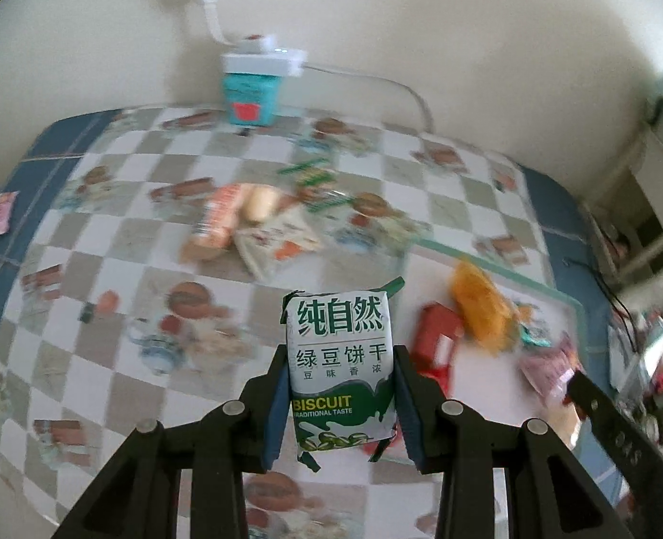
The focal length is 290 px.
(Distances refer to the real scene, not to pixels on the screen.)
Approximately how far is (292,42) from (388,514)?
0.607m

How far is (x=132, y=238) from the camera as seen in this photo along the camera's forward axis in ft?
0.976

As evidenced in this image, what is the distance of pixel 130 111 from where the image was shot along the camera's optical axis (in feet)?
1.353

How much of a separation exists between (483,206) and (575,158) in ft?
1.077

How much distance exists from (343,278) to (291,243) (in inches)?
2.60

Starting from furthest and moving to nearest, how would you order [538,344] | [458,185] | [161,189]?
[458,185]
[161,189]
[538,344]

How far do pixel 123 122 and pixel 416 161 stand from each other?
53.8 cm

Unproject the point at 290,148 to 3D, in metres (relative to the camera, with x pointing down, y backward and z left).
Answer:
(-0.176, -0.401, 0.061)

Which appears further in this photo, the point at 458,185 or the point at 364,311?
the point at 458,185

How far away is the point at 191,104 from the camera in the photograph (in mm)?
437

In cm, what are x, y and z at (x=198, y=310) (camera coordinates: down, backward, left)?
(4.0, -27.3, 13.4)

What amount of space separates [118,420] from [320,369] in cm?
25.5

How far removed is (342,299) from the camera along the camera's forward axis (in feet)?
0.360

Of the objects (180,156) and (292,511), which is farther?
(180,156)

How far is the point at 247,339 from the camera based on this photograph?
267 millimetres

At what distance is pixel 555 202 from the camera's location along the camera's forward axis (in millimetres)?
462

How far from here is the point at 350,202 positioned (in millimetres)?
366

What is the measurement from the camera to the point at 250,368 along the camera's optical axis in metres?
0.254

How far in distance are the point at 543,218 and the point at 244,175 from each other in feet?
1.650

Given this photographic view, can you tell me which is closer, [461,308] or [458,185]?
[461,308]

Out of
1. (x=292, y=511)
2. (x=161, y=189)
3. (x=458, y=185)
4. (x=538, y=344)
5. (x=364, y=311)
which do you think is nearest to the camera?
(x=364, y=311)

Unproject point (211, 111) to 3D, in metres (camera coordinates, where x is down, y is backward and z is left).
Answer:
(-0.278, -0.432, 0.213)

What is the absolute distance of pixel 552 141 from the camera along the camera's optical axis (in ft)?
1.410
